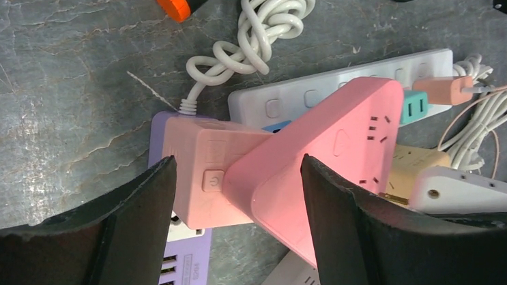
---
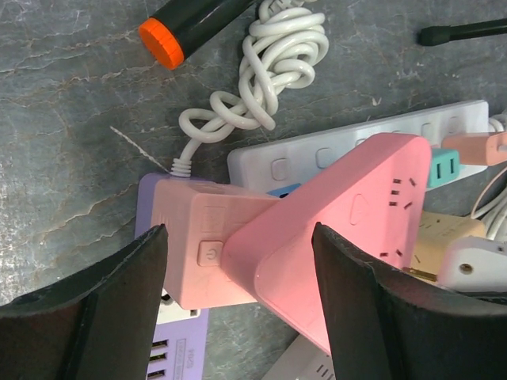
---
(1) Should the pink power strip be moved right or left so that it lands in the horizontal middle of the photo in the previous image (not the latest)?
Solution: Left.
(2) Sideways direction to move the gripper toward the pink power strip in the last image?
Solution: Right.
